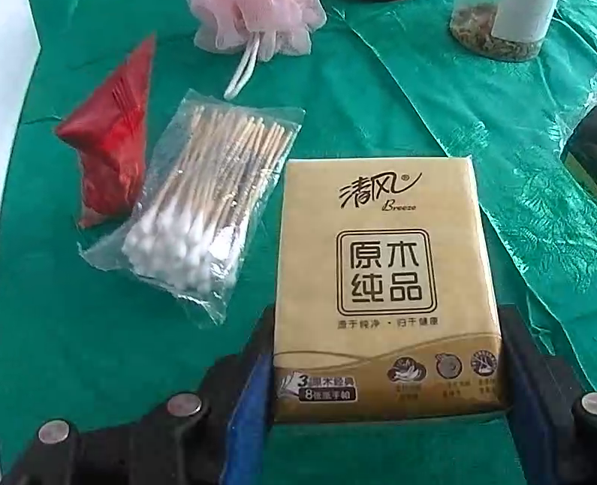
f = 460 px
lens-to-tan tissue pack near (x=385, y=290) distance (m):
0.105
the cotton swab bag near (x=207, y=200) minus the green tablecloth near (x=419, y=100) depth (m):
-0.077
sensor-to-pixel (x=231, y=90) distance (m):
0.286
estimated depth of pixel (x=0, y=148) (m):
0.247
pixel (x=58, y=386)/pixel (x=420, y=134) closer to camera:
pixel (x=58, y=386)
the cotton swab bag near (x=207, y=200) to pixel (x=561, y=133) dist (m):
0.232
